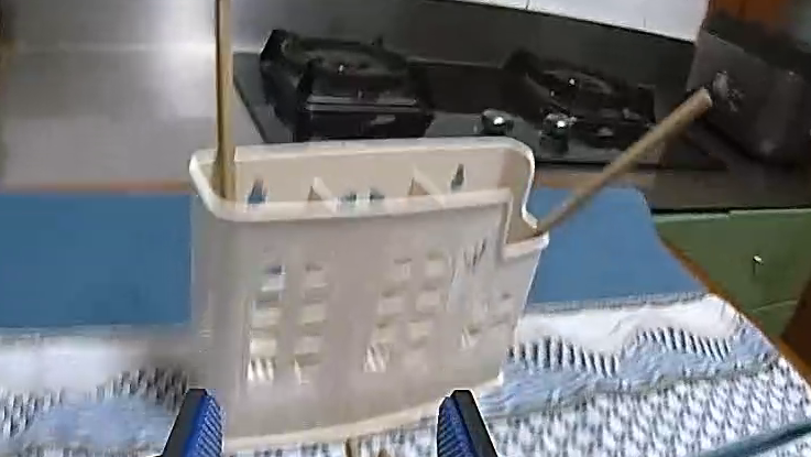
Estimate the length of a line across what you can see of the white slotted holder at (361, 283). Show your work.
True span: about 15.8 cm
Edges: (364, 143), (375, 429)
Apparent span = sqrt((375 - 364)^2 + (429 - 143)^2) = 286 px
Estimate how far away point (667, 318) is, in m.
0.506
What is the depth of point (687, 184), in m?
0.908
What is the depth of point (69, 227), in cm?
49.0
